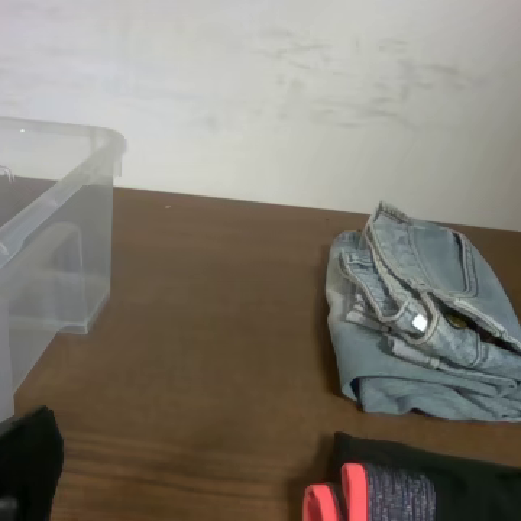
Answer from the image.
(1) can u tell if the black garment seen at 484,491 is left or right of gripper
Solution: right
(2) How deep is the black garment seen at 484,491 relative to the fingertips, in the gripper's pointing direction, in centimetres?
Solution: 10.3
